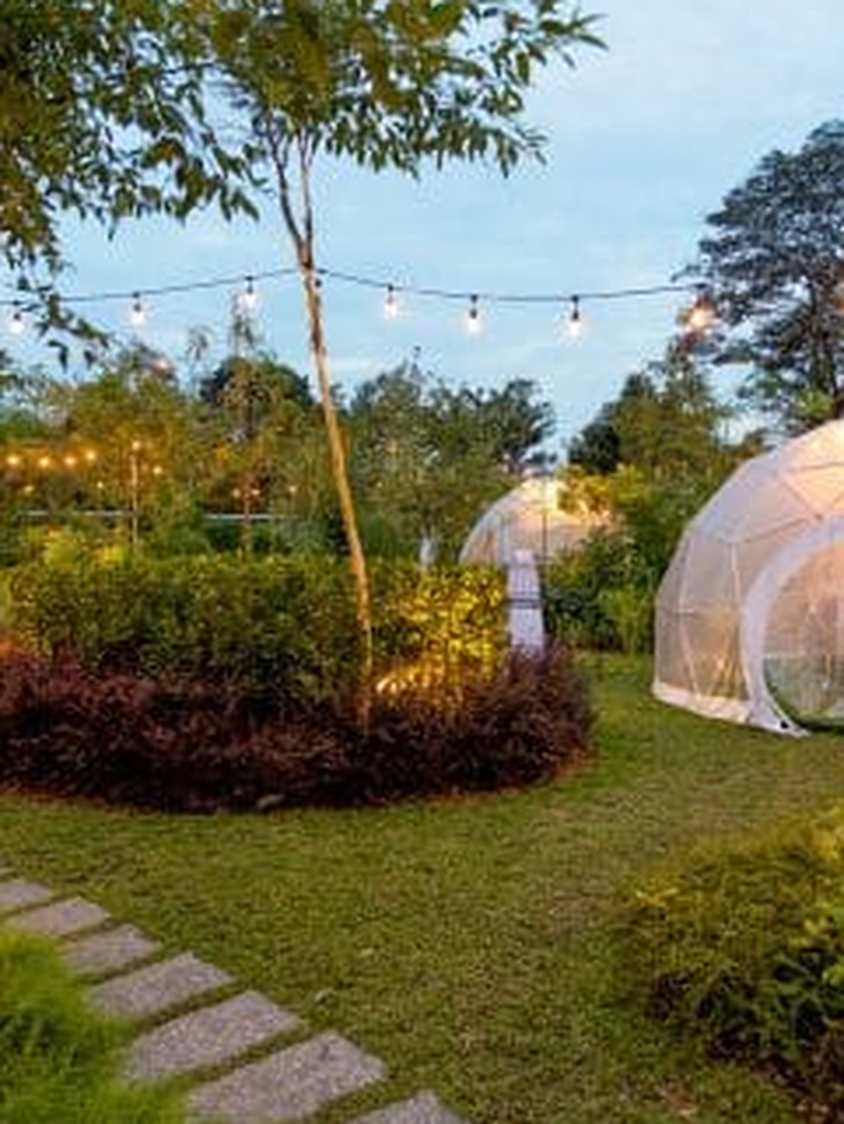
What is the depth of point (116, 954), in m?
3.961
